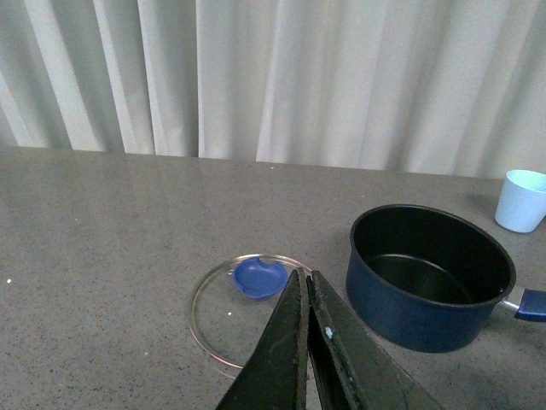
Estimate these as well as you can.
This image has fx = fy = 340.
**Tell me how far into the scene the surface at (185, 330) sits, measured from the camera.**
Roughly 0.372 meters.

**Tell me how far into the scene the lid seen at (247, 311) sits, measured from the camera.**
Roughly 0.398 meters.

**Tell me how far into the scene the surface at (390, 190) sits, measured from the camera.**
Roughly 0.657 meters.

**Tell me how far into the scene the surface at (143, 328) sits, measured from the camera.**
Roughly 0.373 meters.

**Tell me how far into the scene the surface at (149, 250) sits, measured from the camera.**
Roughly 0.489 meters.

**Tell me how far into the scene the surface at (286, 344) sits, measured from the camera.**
Roughly 0.068 meters.

